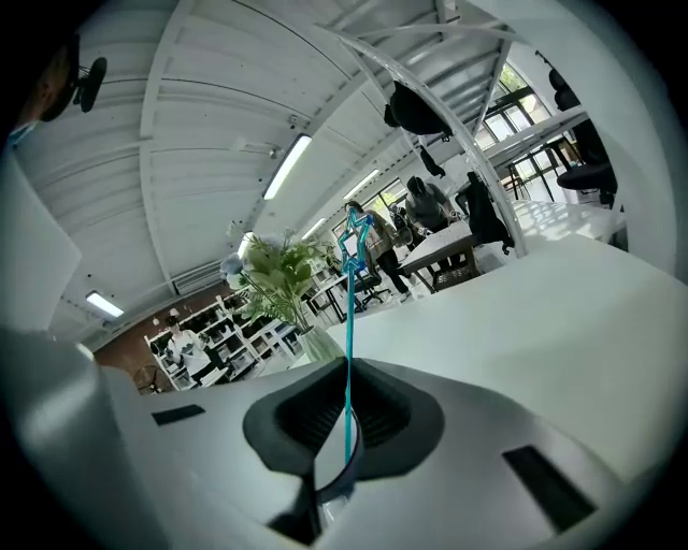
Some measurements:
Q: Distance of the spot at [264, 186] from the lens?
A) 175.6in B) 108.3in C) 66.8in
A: B) 108.3in
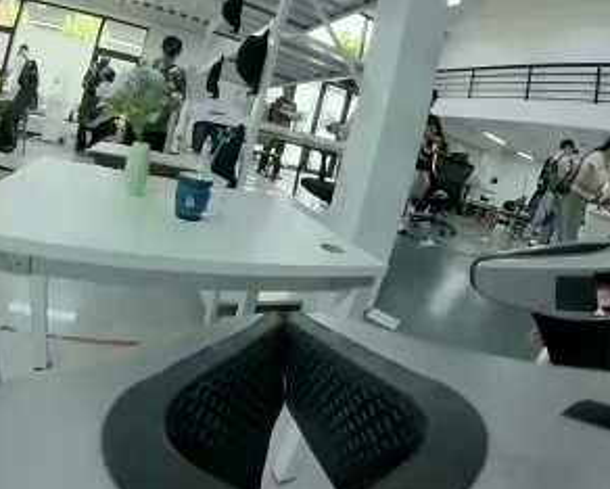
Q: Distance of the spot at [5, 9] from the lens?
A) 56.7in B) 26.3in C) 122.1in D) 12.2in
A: C) 122.1in
